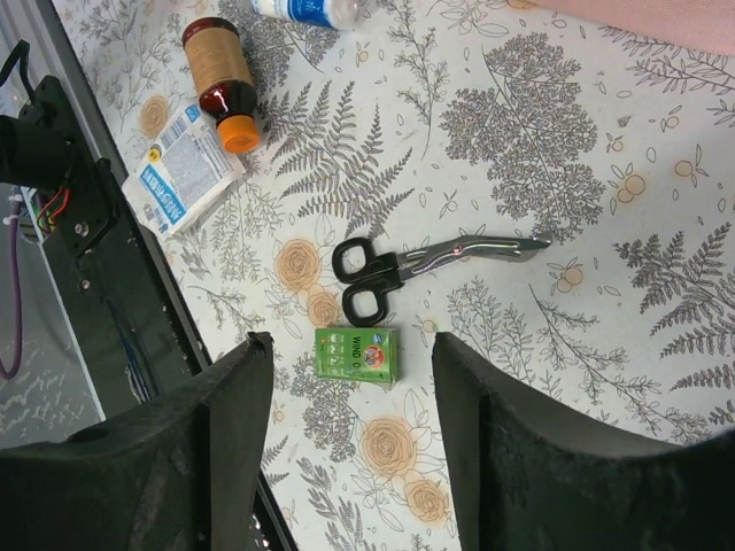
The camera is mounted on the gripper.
Operator: If you flipped this picture across its vertical axis, on which side of the scissors would the white gauze packet at <179, 180> be: left or right?
Robot: right
Operator: Turned a quarter turn clockwise, would the white gauze packet at <179, 180> sit above the scissors in the picture?
Robot: yes
